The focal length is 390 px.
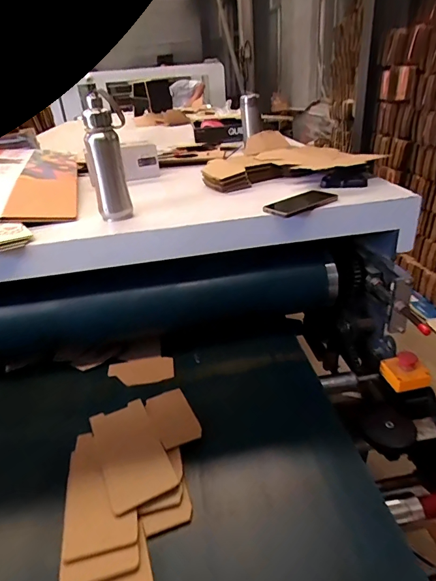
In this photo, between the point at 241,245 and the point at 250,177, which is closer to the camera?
the point at 241,245

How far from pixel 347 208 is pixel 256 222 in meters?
0.211

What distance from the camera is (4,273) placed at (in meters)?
0.796

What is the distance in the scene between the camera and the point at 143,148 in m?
1.222

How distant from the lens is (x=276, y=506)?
664 millimetres

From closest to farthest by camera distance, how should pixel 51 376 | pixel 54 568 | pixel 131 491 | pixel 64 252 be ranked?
1. pixel 54 568
2. pixel 131 491
3. pixel 64 252
4. pixel 51 376

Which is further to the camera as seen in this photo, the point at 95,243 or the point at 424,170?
the point at 424,170

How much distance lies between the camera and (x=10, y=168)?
122.2 cm

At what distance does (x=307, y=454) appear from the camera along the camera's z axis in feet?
2.377

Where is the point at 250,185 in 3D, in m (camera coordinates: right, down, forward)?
(0.089, -0.284, 1.048)

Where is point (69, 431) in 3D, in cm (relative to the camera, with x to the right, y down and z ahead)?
(-31.5, 29.8, 82.6)

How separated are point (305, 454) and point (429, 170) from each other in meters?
2.337

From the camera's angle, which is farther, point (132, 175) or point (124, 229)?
point (132, 175)

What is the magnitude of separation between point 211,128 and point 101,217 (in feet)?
3.487

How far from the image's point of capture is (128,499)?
2.174ft

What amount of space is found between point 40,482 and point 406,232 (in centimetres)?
92.2

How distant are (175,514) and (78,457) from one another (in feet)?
0.750

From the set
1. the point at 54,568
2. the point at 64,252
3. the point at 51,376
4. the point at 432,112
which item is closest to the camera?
the point at 54,568

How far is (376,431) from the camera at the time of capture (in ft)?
2.523

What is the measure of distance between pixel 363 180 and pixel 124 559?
92.1 cm

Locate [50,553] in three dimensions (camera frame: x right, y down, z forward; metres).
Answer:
(-0.255, 0.400, 0.592)

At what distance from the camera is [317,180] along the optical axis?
1.004 m

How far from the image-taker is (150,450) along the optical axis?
2.463 ft
